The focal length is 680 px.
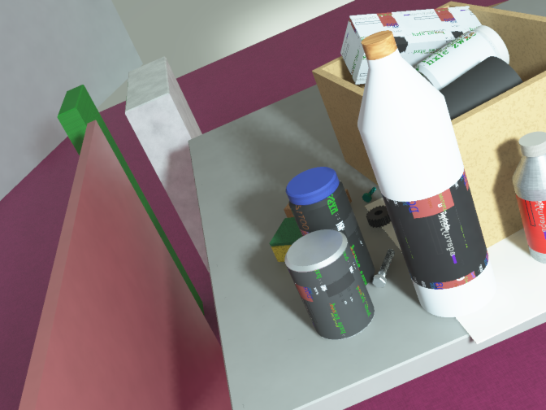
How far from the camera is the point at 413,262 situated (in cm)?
72.7

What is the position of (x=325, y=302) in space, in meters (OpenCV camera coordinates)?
(0.058, 0.107, 0.752)

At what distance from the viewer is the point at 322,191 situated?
77.9 centimetres

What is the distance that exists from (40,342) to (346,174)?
1.811ft

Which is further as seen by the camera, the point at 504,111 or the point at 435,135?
the point at 504,111

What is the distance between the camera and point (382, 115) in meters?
0.641

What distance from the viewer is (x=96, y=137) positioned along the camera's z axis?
142.9 cm

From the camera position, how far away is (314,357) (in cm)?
77.6

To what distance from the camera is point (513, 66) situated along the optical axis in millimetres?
1009

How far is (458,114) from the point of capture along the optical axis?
821 millimetres

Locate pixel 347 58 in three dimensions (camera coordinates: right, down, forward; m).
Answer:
(0.113, -0.222, 1.034)

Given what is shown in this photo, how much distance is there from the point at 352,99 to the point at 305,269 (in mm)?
321

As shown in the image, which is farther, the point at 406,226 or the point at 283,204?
the point at 283,204

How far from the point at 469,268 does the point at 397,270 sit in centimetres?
14.9

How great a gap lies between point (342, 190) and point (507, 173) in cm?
19.2

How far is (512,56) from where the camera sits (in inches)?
39.33

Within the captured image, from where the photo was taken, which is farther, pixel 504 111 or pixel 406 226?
pixel 504 111
